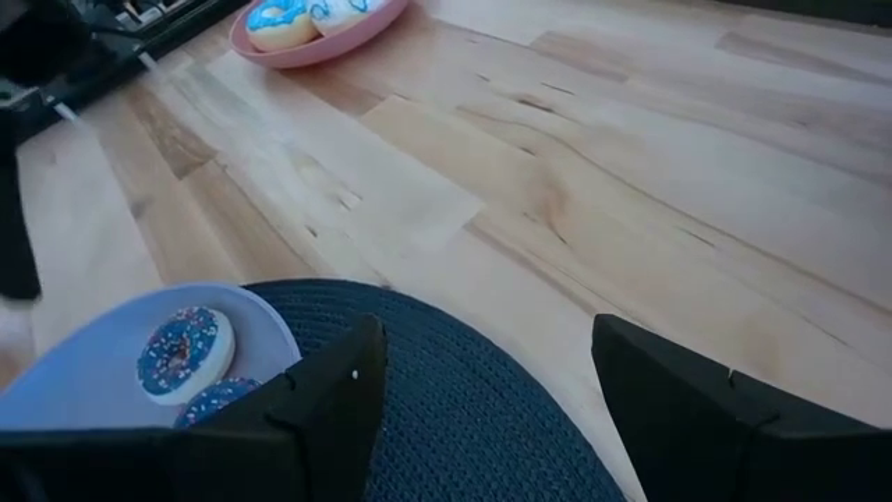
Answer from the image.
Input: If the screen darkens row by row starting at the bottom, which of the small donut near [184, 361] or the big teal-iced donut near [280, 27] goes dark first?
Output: the small donut
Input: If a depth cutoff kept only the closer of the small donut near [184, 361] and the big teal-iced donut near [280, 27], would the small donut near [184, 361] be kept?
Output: yes
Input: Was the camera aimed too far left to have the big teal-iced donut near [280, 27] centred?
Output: no
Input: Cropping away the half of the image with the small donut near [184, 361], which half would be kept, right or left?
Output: right
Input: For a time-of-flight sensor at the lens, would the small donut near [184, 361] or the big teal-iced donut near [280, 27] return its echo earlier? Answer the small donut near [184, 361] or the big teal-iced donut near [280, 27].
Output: the small donut
